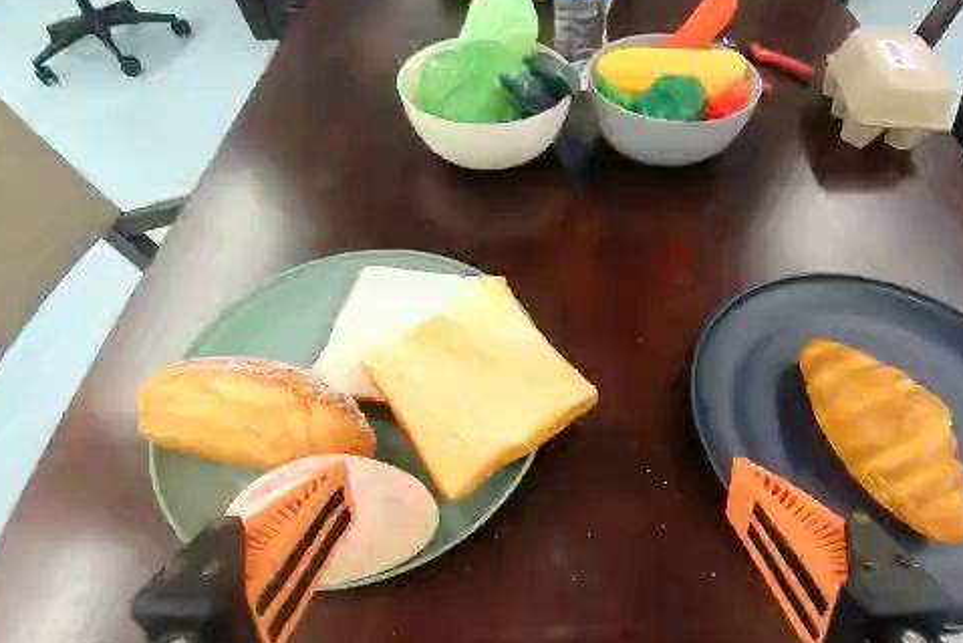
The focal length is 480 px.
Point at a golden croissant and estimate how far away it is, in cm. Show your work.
Position in the image: (887, 436)
Opposite edges: (851, 477), (934, 394)
Size in pixels = √((934 − 851)² + (477 − 394)²) = 117 px
Real size ≈ 7.1 cm
Distance from the camera = focal length × real size ÷ size in pixels = 480 × 7.1 ÷ 117 = 29.1 cm
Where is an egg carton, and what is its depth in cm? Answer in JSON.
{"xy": [887, 85], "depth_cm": 45.9}
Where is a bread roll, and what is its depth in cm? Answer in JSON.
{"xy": [254, 412], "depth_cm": 26.8}
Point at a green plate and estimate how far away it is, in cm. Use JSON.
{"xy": [230, 325], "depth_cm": 35.2}
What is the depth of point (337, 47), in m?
0.608
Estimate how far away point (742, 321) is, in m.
0.369
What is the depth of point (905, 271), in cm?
41.4
